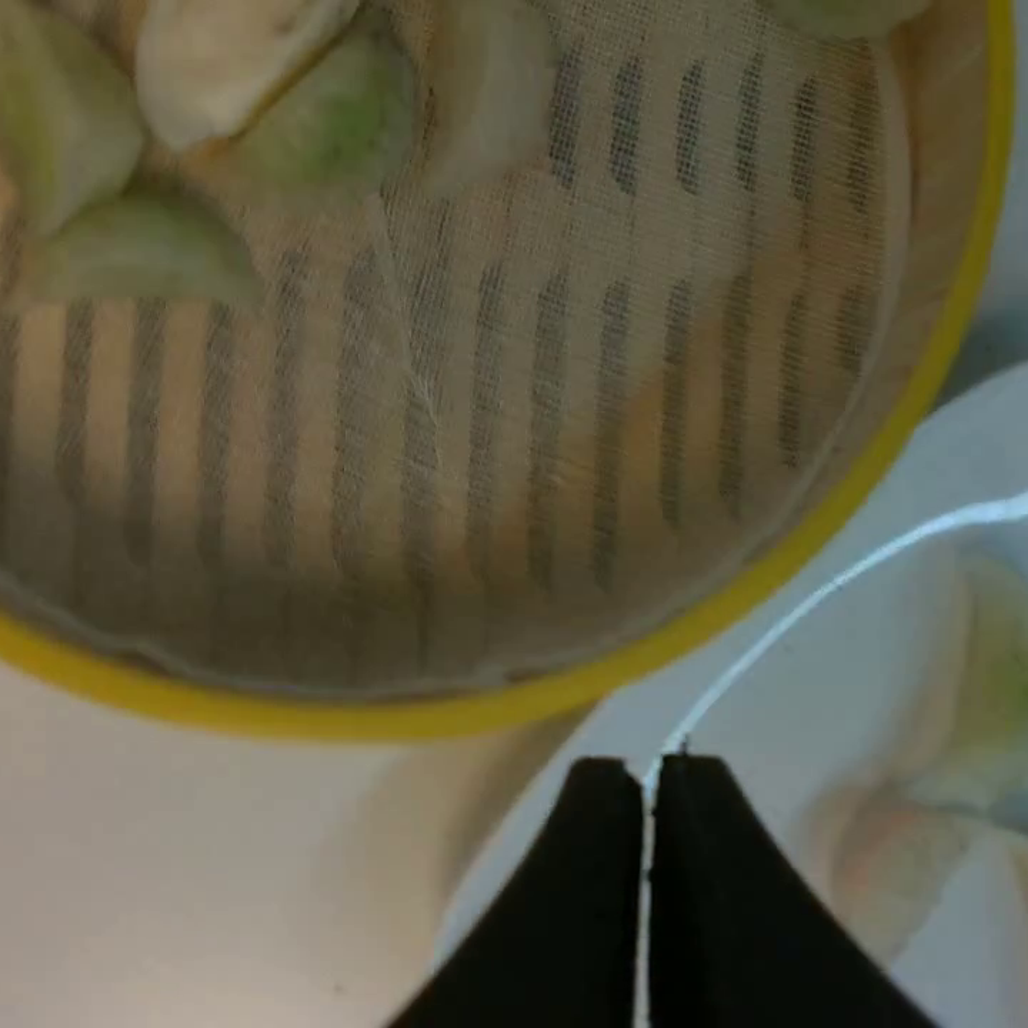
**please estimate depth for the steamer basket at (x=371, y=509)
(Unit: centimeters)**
27.5 centimeters

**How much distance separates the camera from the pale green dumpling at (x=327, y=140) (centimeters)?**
26.3 centimeters

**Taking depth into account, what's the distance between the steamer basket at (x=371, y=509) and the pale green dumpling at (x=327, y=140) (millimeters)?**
76 millimeters

